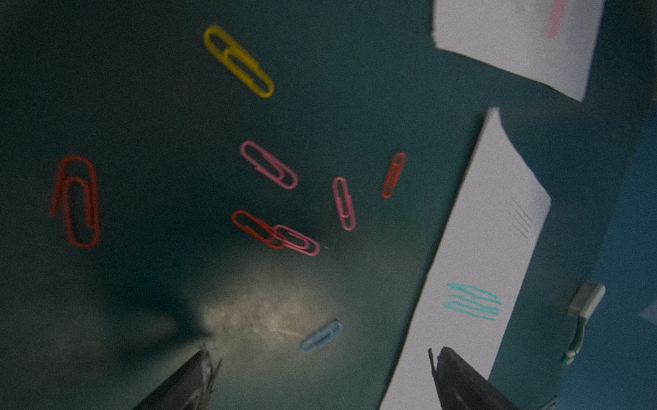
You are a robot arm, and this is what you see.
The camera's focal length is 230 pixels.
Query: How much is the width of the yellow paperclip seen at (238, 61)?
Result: 10 mm
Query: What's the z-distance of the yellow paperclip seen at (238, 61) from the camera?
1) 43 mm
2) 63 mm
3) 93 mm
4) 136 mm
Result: 3)
